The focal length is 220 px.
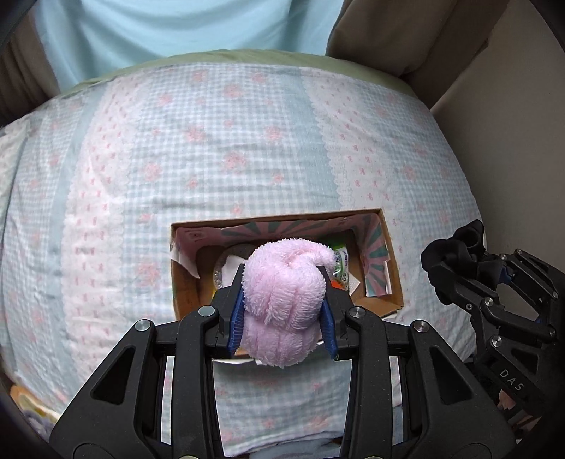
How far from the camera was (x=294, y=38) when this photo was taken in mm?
691

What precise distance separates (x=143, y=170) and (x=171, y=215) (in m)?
0.12

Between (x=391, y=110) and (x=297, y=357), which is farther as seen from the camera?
(x=391, y=110)

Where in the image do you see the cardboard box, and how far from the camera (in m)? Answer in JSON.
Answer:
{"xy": [383, 254], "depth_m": 0.322}

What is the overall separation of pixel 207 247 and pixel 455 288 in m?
0.33

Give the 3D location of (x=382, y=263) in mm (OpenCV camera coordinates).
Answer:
(162, 77, 326)

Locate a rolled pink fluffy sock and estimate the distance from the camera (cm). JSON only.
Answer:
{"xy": [286, 300], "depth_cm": 8.0}

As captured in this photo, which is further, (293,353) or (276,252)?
(276,252)

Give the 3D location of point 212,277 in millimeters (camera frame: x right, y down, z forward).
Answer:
(-114, 98, 326)

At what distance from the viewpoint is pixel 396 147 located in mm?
512

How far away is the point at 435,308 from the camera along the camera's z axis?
0.39 meters

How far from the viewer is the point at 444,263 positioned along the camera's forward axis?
103 mm

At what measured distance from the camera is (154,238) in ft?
1.08

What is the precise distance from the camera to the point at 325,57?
0.60m

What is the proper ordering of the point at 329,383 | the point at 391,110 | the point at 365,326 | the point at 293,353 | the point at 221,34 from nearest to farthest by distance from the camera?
the point at 365,326, the point at 293,353, the point at 329,383, the point at 391,110, the point at 221,34

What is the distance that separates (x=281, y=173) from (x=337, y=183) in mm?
117

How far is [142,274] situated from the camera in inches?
12.05

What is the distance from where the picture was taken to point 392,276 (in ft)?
0.99

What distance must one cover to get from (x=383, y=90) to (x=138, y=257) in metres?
0.82
